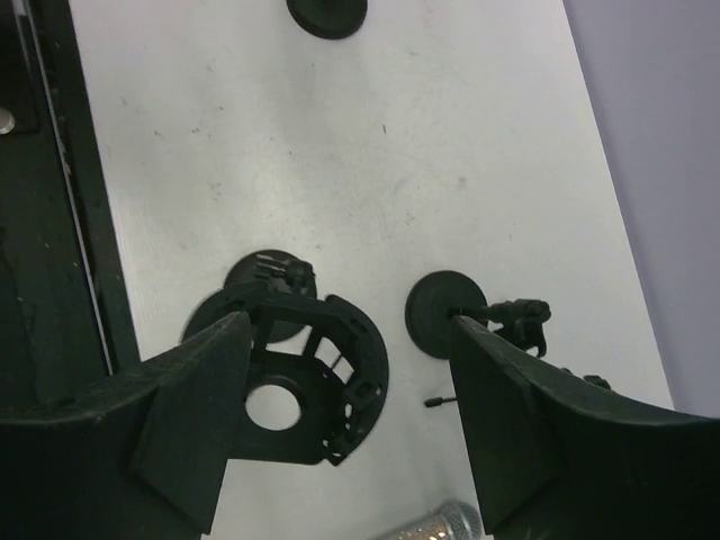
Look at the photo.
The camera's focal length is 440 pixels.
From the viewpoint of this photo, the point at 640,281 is 675 millimeters away.
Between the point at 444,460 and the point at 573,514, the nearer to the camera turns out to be the point at 573,514.
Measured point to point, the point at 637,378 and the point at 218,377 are 712 millimeters apart.
